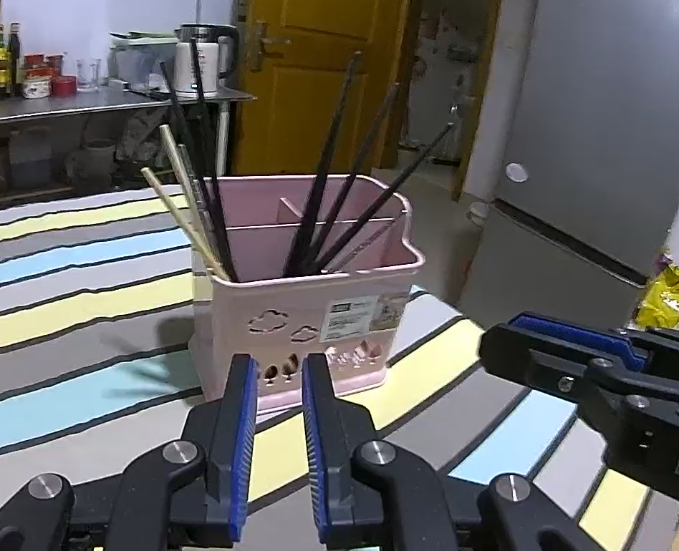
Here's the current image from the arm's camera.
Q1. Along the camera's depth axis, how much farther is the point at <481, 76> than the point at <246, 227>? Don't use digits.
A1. Ninety-five inches.

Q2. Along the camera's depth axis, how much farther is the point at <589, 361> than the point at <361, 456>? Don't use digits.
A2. Two inches.

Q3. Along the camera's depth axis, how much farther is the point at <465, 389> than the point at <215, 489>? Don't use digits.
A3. Eleven inches.

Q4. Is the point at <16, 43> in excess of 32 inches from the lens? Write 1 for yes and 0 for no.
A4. 1

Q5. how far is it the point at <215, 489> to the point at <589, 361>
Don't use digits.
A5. Five inches.

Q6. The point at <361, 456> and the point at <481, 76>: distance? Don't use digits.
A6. One hundred twenty-three inches.

